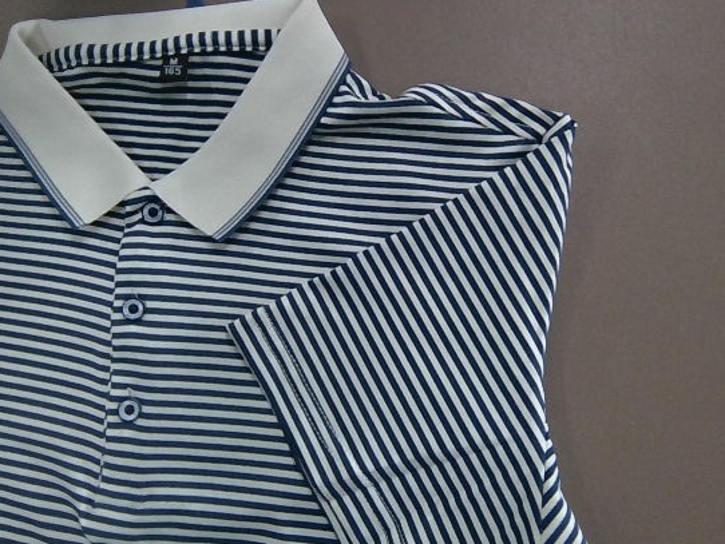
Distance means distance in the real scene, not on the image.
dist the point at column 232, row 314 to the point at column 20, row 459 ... 12.6 cm
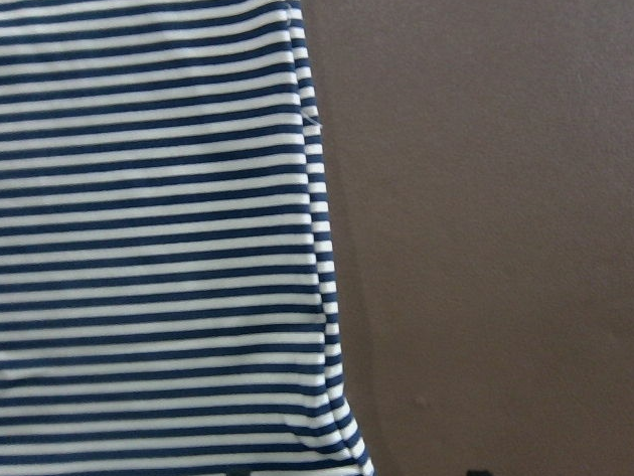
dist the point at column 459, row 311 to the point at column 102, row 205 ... 12.3 cm
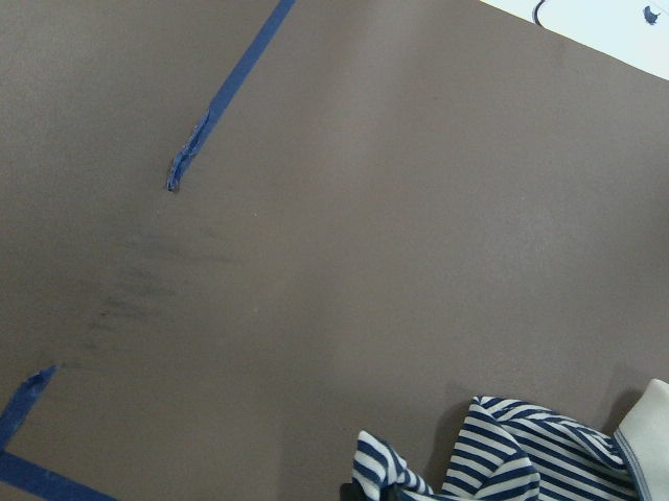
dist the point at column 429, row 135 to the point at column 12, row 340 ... 25.5 cm
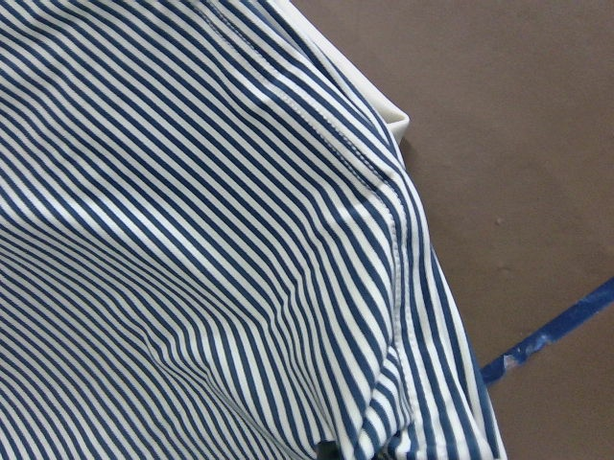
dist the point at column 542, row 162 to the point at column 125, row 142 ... 20.9 cm
